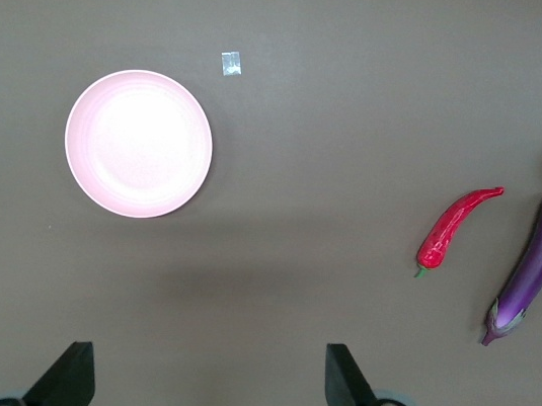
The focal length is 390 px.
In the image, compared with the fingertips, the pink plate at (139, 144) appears higher.
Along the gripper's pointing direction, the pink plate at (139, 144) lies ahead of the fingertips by 391 millimeters.
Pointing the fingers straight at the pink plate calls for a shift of 125 millimeters left and 111 millimeters up.
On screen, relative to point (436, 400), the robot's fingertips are higher.
